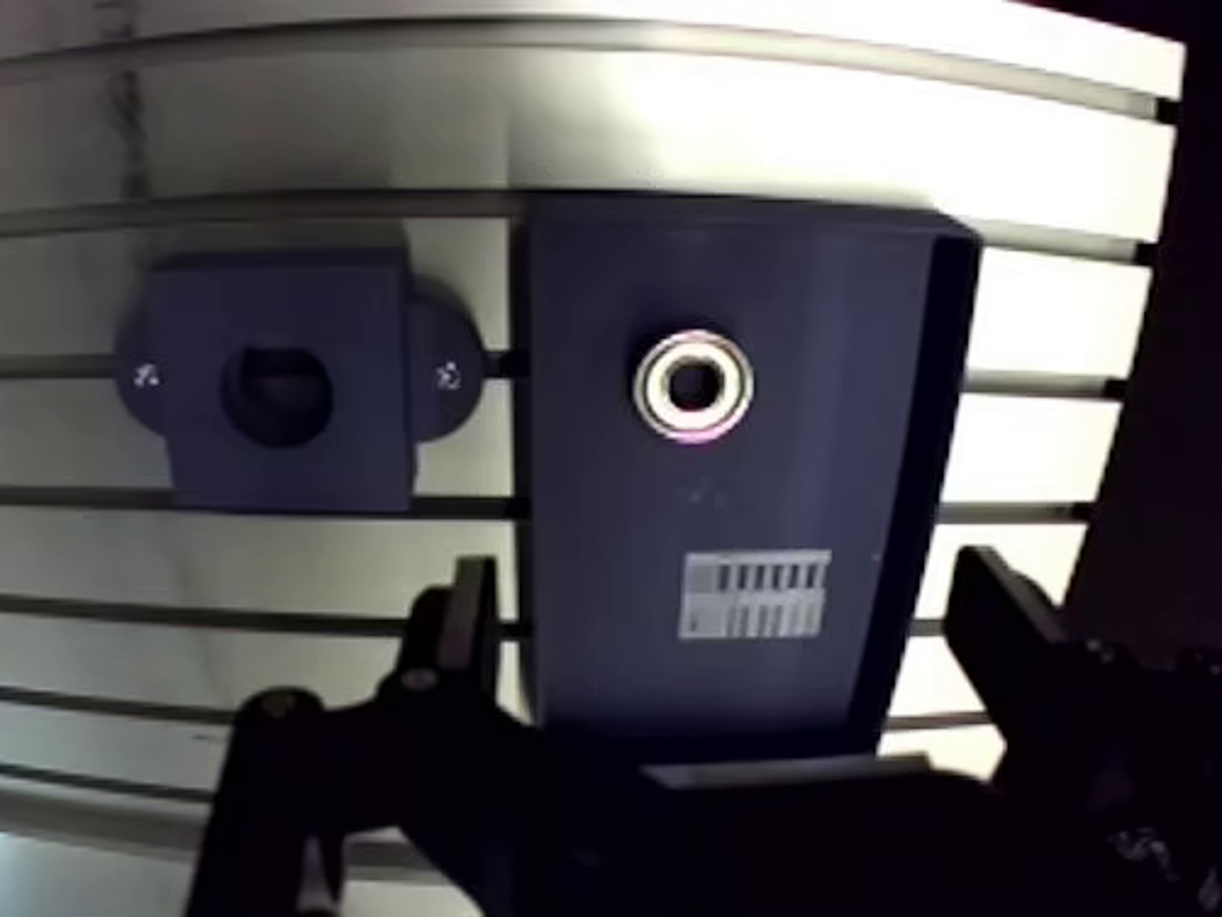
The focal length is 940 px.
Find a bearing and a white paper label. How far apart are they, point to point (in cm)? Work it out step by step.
Bearing: pixel (698, 381), depth ≈ 27.7 cm
White paper label: pixel (754, 596), depth ≈ 31.5 cm
Difference across the image ≈ 7.4 cm
Depth difference = 31.5 - 27.7 = 3.8 cm
Total distance = √(difference across the image² + depth difference²) = √(7.4² + 3.8²) = 8.3 cm
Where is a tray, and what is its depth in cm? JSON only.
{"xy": [608, 562], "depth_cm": 30.8}
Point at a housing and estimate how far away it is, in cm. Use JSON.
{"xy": [354, 452], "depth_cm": 26.8}
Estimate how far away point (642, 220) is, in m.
0.236
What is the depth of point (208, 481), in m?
0.271
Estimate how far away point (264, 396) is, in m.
0.275
